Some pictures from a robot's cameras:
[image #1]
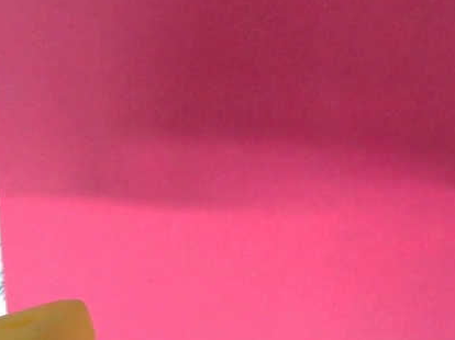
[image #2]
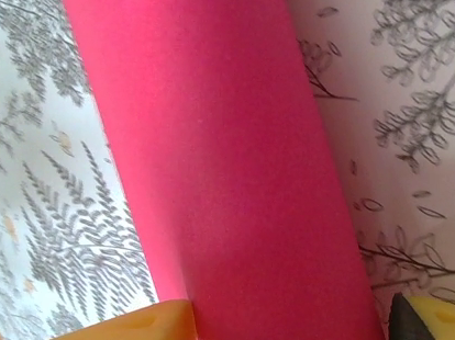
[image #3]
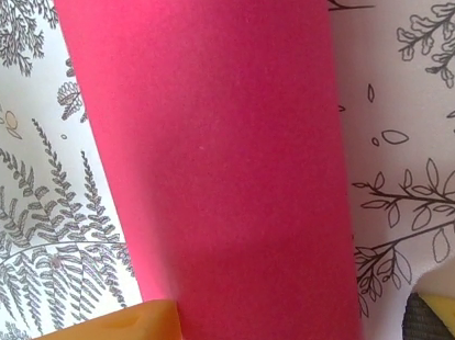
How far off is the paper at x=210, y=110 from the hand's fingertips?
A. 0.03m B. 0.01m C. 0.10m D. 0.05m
D

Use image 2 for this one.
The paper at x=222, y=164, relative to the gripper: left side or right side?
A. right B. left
B

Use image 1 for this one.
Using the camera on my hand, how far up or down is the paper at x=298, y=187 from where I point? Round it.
0.01m up.

